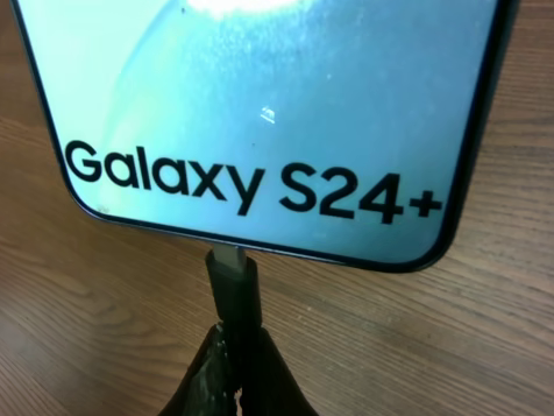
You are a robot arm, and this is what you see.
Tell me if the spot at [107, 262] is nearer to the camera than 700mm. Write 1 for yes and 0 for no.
1
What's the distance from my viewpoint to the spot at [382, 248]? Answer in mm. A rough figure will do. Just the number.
65
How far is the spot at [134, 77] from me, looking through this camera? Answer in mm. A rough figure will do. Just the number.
60
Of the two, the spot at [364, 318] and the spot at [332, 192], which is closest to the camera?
spot at [332, 192]
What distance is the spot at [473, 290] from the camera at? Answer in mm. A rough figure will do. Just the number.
285
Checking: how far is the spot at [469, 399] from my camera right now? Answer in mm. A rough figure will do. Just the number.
269
